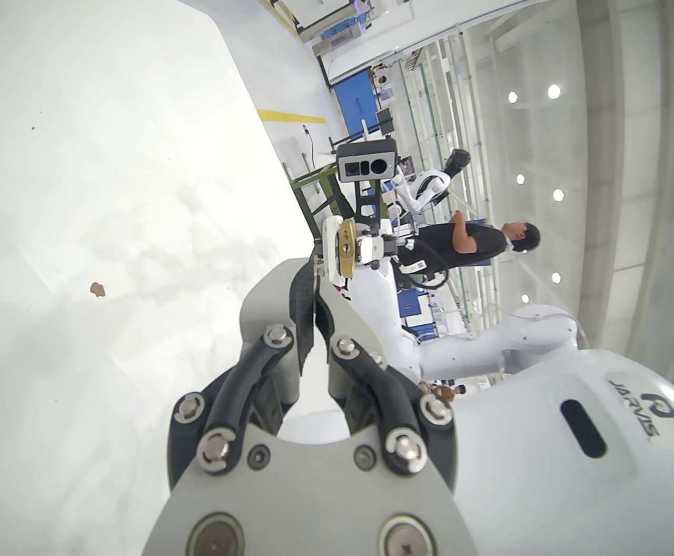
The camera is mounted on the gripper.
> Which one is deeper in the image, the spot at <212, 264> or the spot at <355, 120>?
the spot at <355, 120>
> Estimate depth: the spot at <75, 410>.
approx. 7.1 inches
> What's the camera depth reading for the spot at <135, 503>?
approx. 7.9 inches
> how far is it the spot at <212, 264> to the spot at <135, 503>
approx. 10.7 inches
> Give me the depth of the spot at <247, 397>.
approx. 2.8 inches
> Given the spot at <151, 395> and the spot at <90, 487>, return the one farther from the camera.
the spot at <151, 395>
